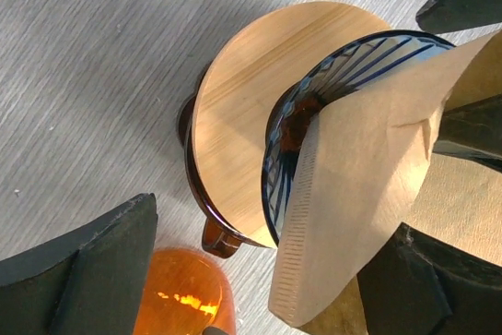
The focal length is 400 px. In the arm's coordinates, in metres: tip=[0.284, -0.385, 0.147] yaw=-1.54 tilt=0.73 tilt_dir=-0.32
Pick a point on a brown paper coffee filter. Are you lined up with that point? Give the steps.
Brown paper coffee filter: at (365, 167)
Where the gripper would land if lowered vertically: (251, 203)
Offset right in the image: about 0.022 m
Offset up in the image: about 0.020 m
Image right, in the arm's axes = (cos(yaw), sin(yaw)) = (cos(-1.54), sin(-1.54)) = (0.031, -1.000)
Image up, in the arm's axes = (-sin(yaw), cos(yaw)) = (1.000, 0.031)
Move = offset right * image right + offset up * image up = 0.022 * (0.031, -1.000) + 0.020 * (1.000, 0.031) = (0.021, -0.021) m
Goal = tip + move = (0.284, -0.385) + (0.021, -0.021) = (0.305, -0.406) m
Length of the move = sqrt(0.021^2 + (-0.021)^2) = 0.030 m
Lined up (within 0.02 m)? 0.030 >= 0.02, so no
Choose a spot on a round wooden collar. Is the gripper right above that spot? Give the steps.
Round wooden collar: at (281, 46)
Where the gripper would land if lowered vertically: (251, 203)
Offset right in the image: about 0.023 m
Offset up in the image: about 0.059 m
Image right, in the arm's axes = (cos(yaw), sin(yaw)) = (cos(-1.54), sin(-1.54)) = (0.031, -1.000)
Image up, in the arm's axes = (-sin(yaw), cos(yaw)) = (1.000, 0.031)
Move = offset right * image right + offset up * image up = 0.023 * (0.031, -1.000) + 0.059 * (1.000, 0.031) = (0.060, -0.021) m
Goal = tip + move = (0.284, -0.385) + (0.060, -0.021) = (0.344, -0.406) m
Length of the move = sqrt(0.060^2 + (-0.021)^2) = 0.064 m
Lined up (within 0.02 m)? 0.064 >= 0.02, so no
